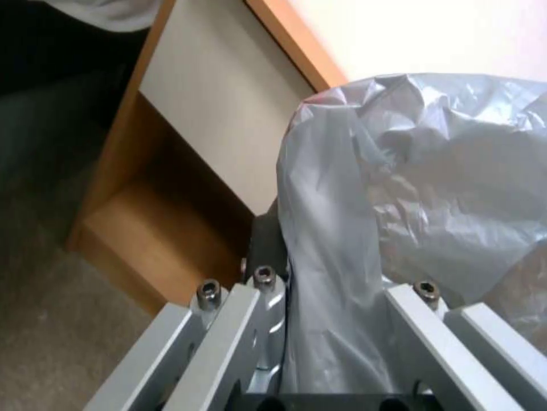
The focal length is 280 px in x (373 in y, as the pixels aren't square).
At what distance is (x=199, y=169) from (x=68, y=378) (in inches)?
16.57

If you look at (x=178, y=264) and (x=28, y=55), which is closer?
(x=28, y=55)

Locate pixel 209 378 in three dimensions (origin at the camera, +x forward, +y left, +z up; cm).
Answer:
(6.2, 1.5, -2.9)

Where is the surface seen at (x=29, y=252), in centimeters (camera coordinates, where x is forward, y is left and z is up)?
(41.9, 37.6, -5.2)

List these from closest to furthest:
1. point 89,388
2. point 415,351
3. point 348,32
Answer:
point 415,351 → point 89,388 → point 348,32

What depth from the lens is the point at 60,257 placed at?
1.457 ft

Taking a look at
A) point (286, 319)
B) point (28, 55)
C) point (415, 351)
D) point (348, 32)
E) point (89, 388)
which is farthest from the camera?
point (348, 32)

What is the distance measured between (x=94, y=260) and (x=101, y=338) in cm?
10.0

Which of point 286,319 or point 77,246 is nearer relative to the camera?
point 286,319

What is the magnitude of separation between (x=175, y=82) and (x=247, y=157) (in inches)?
4.31

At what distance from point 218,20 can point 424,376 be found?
31.3 cm

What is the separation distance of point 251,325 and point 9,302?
0.468 m

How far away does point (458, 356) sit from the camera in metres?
0.064

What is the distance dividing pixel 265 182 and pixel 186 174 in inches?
14.55

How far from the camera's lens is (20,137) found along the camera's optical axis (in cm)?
42.4

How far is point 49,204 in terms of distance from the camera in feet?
1.548

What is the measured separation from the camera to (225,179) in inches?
14.57

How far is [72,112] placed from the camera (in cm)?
51.6

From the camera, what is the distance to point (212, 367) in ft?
0.212

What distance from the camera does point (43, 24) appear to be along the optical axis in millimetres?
281

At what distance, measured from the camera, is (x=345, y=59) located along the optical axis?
59.3 cm

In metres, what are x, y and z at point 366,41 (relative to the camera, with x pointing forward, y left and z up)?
(0.576, -0.191, 0.259)

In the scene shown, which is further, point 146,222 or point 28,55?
point 146,222
